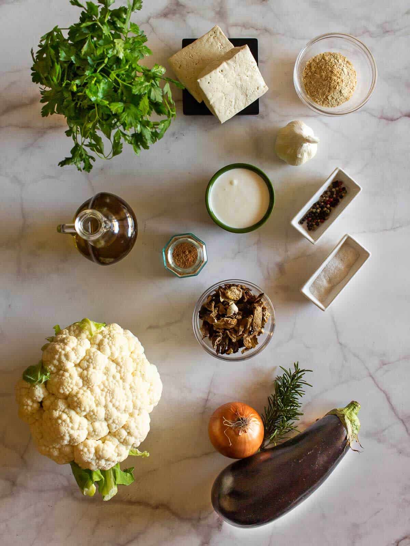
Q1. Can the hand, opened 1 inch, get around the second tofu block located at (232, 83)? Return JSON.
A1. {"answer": false}

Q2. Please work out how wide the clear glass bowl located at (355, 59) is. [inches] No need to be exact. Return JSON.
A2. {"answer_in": 4}

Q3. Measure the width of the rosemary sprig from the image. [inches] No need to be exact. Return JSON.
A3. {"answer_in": 2}

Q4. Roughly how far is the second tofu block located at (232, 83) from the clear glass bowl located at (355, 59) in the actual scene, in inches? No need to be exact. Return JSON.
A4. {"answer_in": 8}

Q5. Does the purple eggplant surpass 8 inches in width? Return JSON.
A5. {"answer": false}

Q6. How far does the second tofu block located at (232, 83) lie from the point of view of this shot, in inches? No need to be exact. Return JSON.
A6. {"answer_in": 33}

